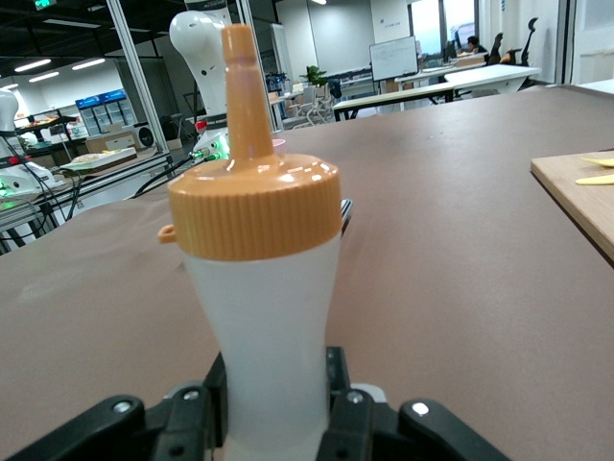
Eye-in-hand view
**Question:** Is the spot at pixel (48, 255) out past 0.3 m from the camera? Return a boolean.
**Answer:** true

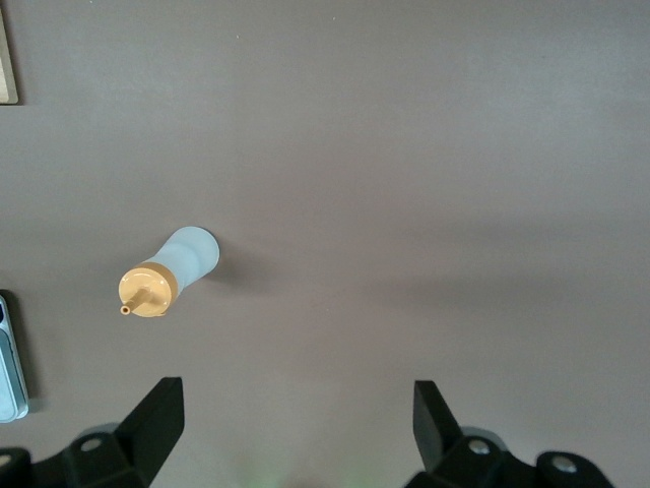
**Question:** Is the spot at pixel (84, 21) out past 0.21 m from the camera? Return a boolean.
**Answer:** true

